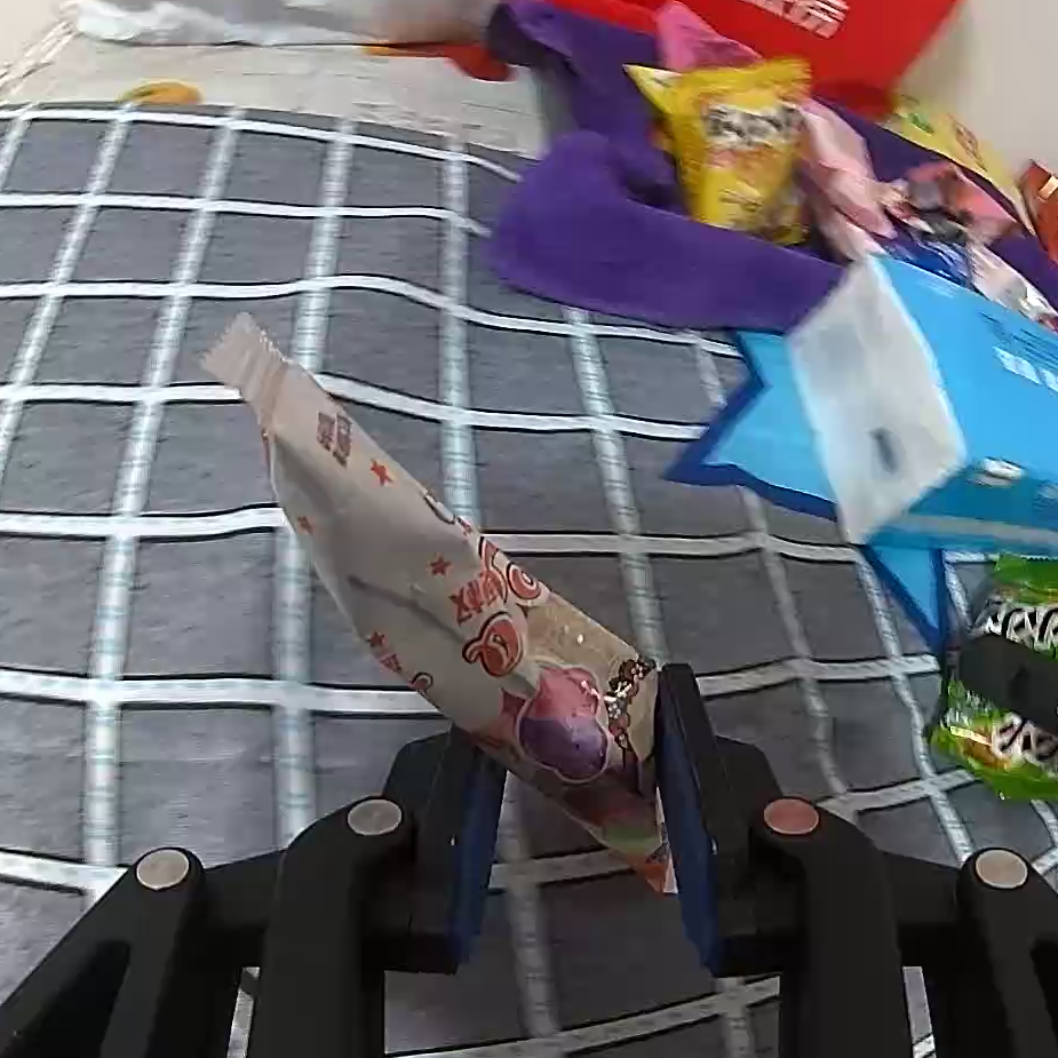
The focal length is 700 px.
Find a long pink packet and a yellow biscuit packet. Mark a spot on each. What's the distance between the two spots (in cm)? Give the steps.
Long pink packet: pixel (460, 621), depth ≈ 9.1 cm
Yellow biscuit packet: pixel (733, 120), depth ≈ 23.1 cm
Difference across the image ≈ 17.6 cm
Depth difference = 23.1 - 9.1 = 14.0 cm
Total distance = sqrt(difference across the image^2 + depth difference^2) = sqrt(17.6^2 + 14.0^2) = 22.5 cm
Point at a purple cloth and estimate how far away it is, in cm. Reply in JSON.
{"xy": [593, 229], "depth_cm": 20.6}
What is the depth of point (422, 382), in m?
0.186
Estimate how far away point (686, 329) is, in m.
0.236
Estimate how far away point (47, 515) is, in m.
0.130
